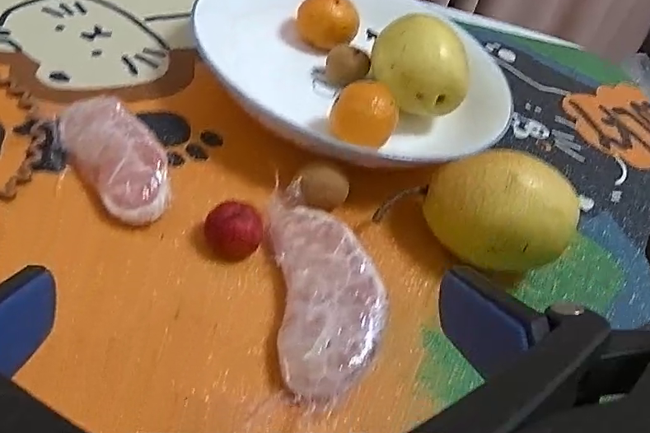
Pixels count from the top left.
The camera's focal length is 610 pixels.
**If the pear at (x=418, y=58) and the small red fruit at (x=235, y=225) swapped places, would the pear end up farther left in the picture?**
yes

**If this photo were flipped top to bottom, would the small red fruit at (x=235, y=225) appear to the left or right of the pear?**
left

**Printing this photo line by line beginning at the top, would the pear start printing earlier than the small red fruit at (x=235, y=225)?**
yes

